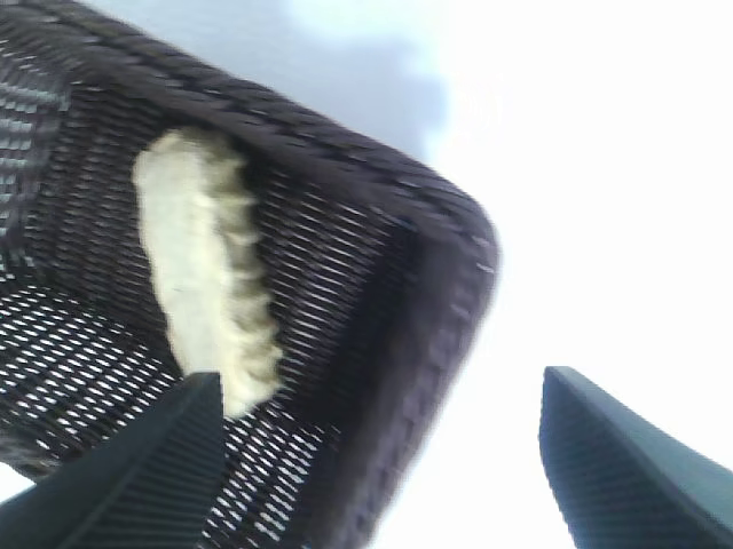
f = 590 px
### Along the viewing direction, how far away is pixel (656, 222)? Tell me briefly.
Pixel (656, 222) appears at a camera distance of 29.0 centimetres.

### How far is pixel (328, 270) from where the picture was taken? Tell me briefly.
The estimated depth of pixel (328, 270) from the camera is 31.2 centimetres.

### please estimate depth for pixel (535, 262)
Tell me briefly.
Pixel (535, 262) has a depth from the camera of 29.9 centimetres.

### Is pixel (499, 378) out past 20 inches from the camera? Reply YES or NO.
NO

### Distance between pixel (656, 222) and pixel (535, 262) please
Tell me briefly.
The distance separating pixel (656, 222) and pixel (535, 262) is roughly 6.0 centimetres.

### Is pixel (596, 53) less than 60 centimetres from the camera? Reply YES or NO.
YES

